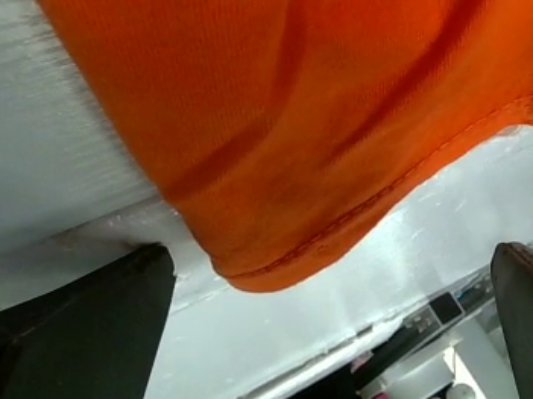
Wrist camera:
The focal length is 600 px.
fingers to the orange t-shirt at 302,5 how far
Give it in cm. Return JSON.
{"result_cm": 8.0}

